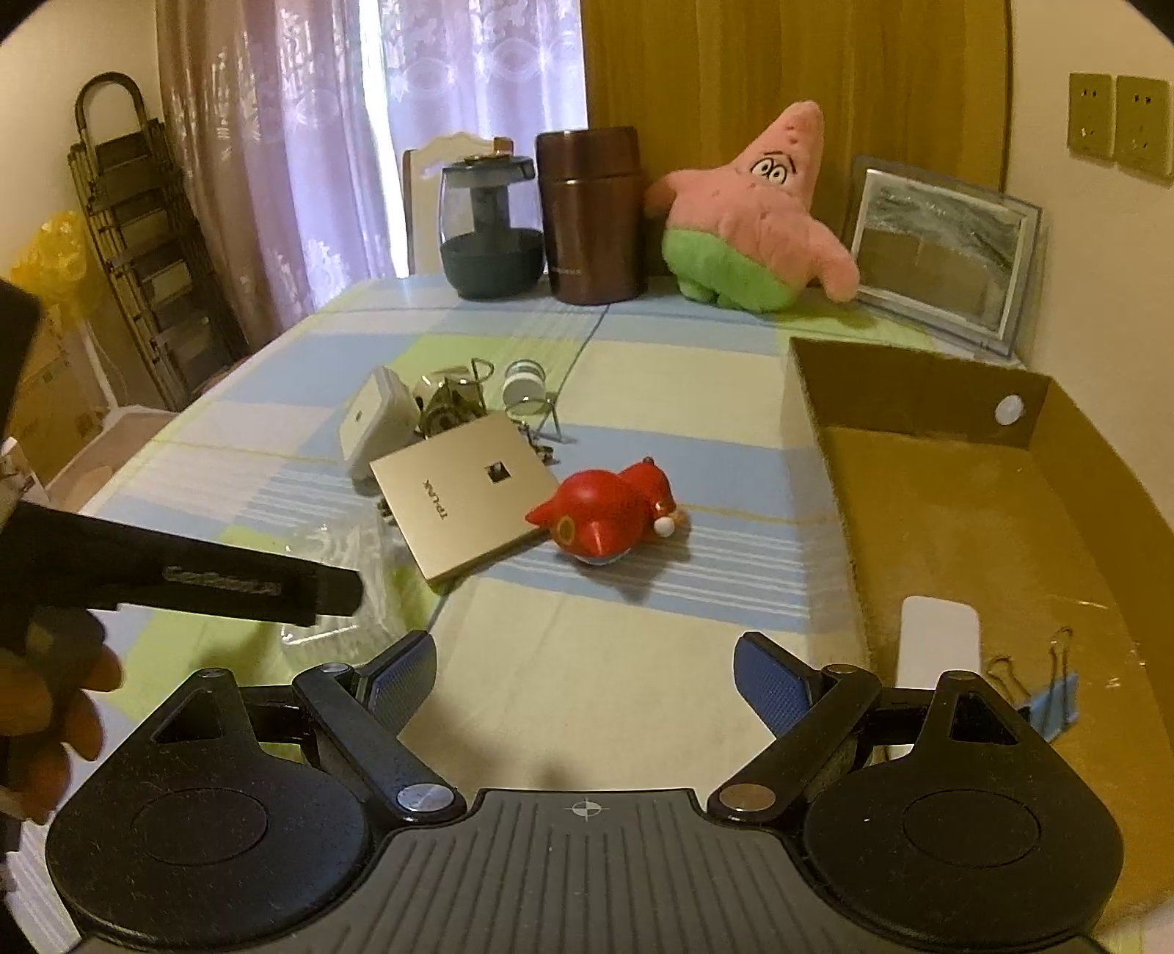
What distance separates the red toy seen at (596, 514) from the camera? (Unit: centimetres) approximately 24.3 cm
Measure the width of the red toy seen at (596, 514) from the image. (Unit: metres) approximately 0.044 m
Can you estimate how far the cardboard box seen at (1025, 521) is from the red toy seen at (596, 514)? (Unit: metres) approximately 0.270 m
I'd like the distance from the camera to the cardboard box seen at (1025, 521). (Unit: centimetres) approximately 26.0 cm
